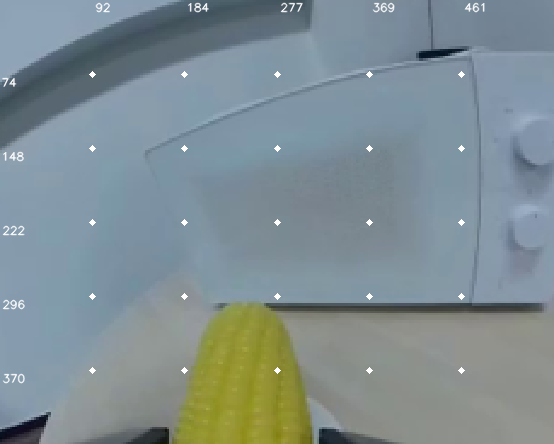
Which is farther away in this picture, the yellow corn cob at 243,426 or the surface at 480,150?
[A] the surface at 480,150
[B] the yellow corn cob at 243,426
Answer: A
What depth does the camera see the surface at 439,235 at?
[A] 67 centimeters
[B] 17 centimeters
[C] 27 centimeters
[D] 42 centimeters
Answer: C
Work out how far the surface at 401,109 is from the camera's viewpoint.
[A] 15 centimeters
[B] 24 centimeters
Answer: B
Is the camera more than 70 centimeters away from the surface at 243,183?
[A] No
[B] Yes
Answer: A
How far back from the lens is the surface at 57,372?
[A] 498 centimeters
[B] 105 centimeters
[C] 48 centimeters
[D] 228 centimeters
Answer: B
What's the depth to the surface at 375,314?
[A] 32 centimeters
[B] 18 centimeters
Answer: A
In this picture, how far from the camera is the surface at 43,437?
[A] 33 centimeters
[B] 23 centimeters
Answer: B
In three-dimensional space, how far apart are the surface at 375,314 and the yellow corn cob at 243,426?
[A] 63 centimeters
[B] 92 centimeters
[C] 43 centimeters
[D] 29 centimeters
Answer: D
